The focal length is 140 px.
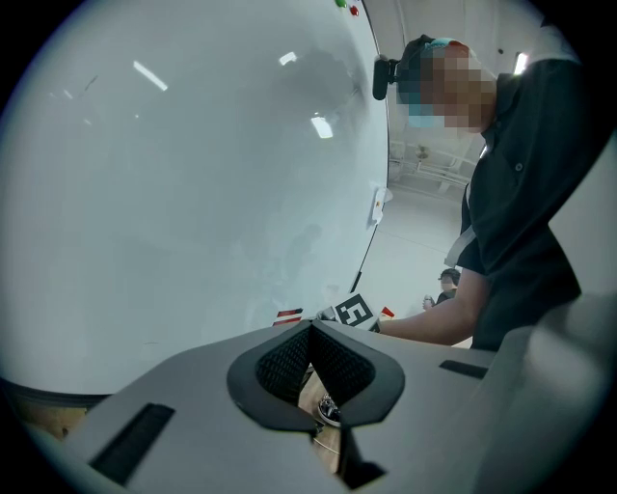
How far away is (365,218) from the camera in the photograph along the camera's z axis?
21.81 inches

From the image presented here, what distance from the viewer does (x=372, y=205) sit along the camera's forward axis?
1.904 ft

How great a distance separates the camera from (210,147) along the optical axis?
3.11 inches

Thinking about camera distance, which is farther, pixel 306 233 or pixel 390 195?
pixel 390 195

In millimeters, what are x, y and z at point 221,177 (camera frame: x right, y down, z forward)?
(-67, -55, 95)

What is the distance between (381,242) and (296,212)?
231.9cm

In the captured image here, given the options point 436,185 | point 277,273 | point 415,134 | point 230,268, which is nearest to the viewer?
point 230,268

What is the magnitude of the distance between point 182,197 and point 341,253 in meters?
0.400

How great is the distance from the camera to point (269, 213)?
0.150 m

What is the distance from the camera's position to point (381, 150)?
1.551 feet

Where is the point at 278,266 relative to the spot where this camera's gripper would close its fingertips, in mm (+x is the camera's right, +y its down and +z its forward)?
(-49, -29, 83)

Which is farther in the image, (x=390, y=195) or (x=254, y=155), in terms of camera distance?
(x=390, y=195)

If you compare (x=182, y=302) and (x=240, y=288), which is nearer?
(x=182, y=302)

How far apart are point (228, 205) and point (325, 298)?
411 mm

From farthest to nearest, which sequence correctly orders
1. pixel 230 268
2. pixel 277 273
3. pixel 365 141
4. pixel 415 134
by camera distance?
pixel 415 134 → pixel 365 141 → pixel 277 273 → pixel 230 268

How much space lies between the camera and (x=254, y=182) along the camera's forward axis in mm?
122

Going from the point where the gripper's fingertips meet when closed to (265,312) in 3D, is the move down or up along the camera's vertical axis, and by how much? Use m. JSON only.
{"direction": "down", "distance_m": 0.040}

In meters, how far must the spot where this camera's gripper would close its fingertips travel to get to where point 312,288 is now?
0.222

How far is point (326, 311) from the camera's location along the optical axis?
9.72 inches

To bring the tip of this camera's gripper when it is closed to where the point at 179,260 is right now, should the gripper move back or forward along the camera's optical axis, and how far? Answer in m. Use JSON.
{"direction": "back", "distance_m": 0.023}

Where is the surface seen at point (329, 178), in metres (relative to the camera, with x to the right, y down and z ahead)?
(0.034, -0.118, 0.226)

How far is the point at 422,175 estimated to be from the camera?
5.962 feet

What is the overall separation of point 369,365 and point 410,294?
236.6cm

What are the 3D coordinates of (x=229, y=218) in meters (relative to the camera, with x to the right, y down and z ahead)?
(-0.067, -0.026, 0.114)

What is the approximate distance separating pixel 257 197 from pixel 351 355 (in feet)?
0.470

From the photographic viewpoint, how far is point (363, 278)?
2.135m

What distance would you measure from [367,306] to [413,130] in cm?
227.0
